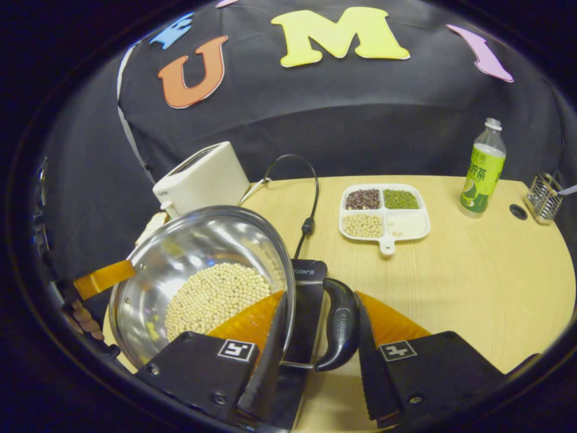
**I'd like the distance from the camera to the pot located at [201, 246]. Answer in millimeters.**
246 mm

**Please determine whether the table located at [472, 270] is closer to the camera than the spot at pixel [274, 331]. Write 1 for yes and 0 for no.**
0

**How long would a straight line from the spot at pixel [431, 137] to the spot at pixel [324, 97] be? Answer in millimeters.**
329 mm

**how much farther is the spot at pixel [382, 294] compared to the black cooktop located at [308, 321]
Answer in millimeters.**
52 mm

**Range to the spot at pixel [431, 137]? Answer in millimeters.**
396 mm

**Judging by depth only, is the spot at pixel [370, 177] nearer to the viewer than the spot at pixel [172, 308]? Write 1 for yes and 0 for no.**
0

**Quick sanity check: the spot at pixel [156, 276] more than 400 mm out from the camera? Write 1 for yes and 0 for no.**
0

